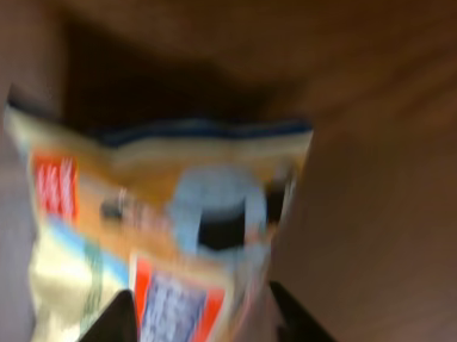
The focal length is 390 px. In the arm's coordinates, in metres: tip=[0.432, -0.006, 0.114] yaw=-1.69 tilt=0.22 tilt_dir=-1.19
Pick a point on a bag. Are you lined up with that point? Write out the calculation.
Bag: pixel (159, 240)
Where the gripper would land: (167, 242)
Gap right in the image ≈ -0.003 m
Gap up in the image ≈ 0.001 m
Image right, in the arm's axes = (cos(yaw), sin(yaw)) = (cos(-1.69), sin(-1.69)) = (-0.119, -0.993)
Image up, in the arm's axes = (-sin(yaw), cos(yaw)) = (0.993, -0.119)
Move = gap right · image right + gap up · image up = -0.003 · (-0.119, -0.993) + 0.001 · (0.993, -0.119) = (0.001, 0.003) m
New position = tip + move = (0.432, -0.006) + (0.001, 0.003) = (0.433, -0.003) m
Distance to move = √(0.001² + 0.003²) = 0.003 m
Lined up (within 0.02 m)? 0.003 < 0.02, so yes
